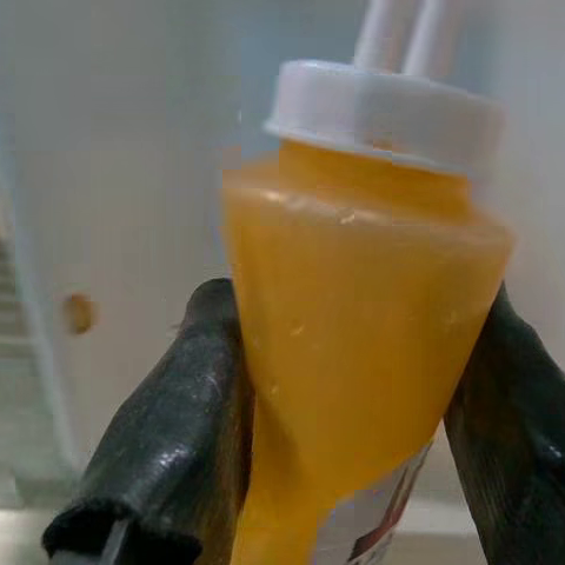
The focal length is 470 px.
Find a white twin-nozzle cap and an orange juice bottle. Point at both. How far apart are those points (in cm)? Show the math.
White twin-nozzle cap: at (383, 106), depth: about 5.6 cm
Orange juice bottle: at (367, 259), depth: about 5.7 cm
Offset across the image: about 1.8 cm
Depth offset = 5.7 - 5.6 = 0.1 cm
Distance = sqrt(offset across the image^2 + depth offset^2) = sqrt(1.8^2 + 0.1^2) = 1.8 cm
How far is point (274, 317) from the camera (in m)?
0.063
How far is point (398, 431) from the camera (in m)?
0.071
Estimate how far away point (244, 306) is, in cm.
6.7
